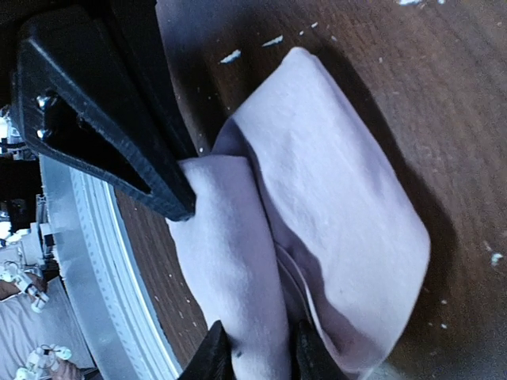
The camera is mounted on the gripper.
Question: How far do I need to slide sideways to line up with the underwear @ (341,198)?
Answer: right by 2.3 centimeters

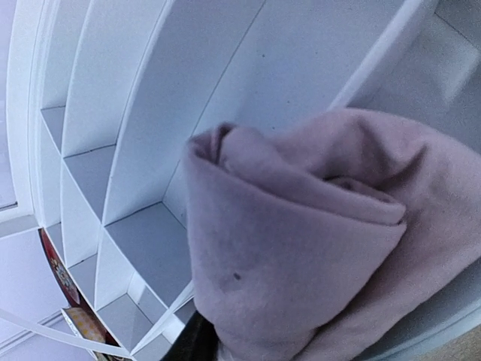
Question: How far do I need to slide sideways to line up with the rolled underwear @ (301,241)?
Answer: right by 1.2 centimeters

